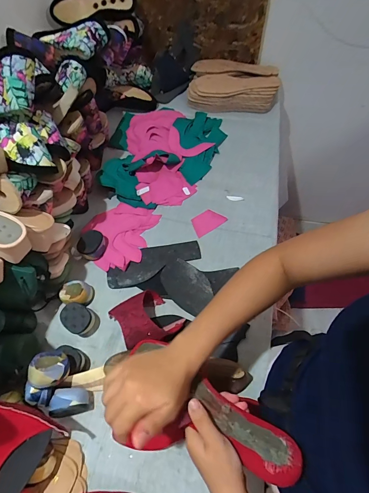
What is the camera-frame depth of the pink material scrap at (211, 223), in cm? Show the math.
Edge pixels: (196, 235), (227, 218)
Real size across the view ~ 8.2 cm
Size in the image = sqrt((227 - 196)**2 + (235 - 218)**2) = 35 px
Focal length ~ 300 px
Distance = focal length * real size / size in the image = 300 * 8.2 / 35 = 70.3 cm
